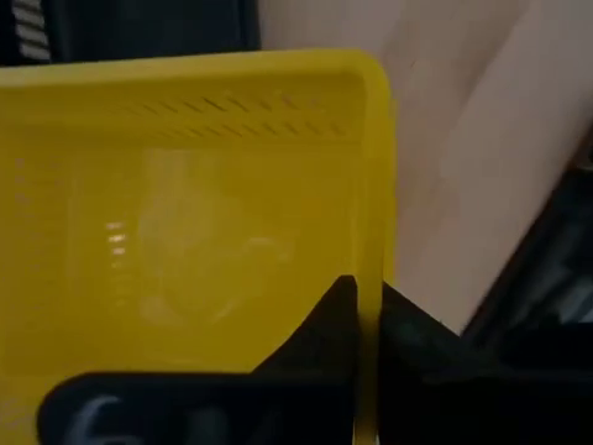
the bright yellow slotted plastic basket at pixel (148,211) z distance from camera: 19.5 cm.
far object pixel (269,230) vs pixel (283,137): Pixel (269,230).
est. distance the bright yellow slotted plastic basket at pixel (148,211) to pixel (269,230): 5.9 cm.
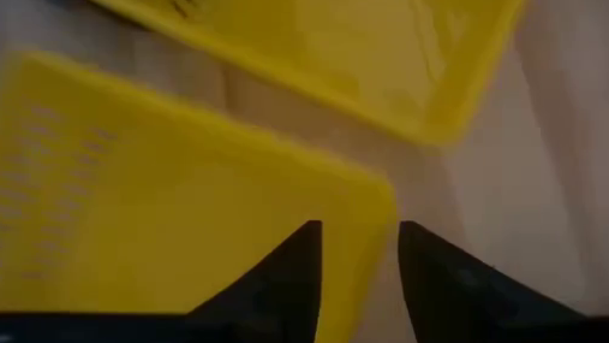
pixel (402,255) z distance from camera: 10.1 cm.
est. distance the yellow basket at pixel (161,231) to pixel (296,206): 6.4 cm.
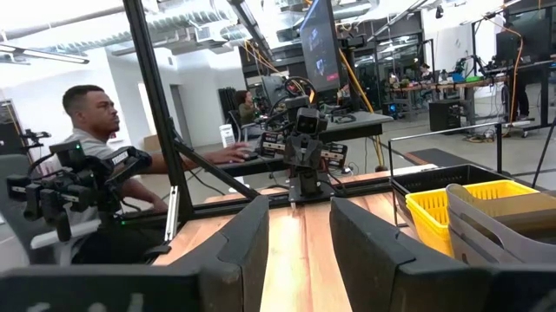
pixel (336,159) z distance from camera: 61.0 cm.
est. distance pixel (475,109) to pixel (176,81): 447.3 cm.
